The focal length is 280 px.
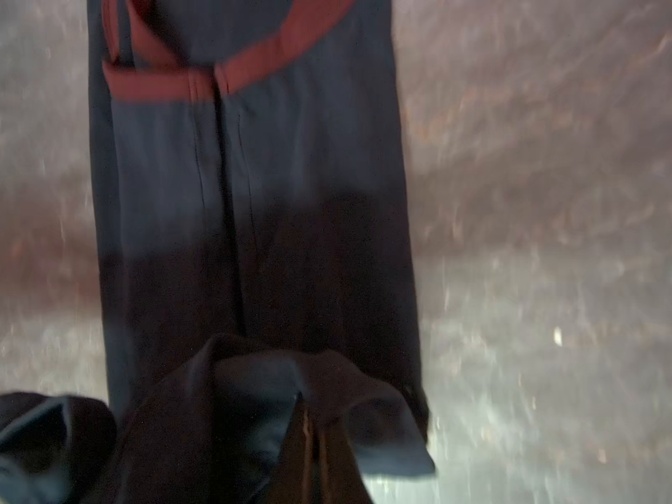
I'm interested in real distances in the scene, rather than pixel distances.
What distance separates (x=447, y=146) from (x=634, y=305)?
133 mm

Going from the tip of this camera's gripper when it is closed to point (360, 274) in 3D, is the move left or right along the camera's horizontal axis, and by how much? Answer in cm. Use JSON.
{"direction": "right", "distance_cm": 2.5}

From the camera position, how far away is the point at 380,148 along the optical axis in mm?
189

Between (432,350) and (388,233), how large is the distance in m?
0.08

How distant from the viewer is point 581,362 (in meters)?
0.18

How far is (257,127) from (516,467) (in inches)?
10.31

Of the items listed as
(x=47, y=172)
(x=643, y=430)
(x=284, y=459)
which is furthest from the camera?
(x=47, y=172)

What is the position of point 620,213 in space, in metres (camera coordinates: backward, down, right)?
(-0.176, -0.021, 0.161)

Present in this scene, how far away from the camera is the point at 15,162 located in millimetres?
245

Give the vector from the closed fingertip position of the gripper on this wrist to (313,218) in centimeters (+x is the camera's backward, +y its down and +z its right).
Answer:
(-9.4, -6.9, -0.6)

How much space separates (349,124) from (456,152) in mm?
71

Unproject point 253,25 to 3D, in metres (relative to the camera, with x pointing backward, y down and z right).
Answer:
(-0.196, -0.153, -0.060)

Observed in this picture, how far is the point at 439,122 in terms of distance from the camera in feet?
0.62

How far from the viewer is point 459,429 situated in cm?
18.8

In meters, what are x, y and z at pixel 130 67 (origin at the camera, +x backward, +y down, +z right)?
(-0.214, -0.142, -0.169)

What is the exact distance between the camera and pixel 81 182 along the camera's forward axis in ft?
0.76

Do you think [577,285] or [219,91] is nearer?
[577,285]

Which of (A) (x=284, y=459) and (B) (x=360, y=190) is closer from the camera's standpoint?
(A) (x=284, y=459)

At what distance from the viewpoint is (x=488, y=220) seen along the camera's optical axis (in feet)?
0.61

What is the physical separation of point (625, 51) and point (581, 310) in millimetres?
141

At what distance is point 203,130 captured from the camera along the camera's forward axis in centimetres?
19.7

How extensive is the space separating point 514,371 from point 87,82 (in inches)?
15.57

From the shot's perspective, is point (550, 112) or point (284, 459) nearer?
point (284, 459)

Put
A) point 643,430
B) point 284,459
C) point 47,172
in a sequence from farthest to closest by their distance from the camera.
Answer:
point 47,172
point 643,430
point 284,459

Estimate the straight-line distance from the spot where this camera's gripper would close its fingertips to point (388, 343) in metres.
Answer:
0.10

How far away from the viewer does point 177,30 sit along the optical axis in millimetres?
207

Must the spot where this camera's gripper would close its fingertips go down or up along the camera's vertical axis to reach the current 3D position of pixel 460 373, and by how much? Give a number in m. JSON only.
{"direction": "down", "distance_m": 0.023}
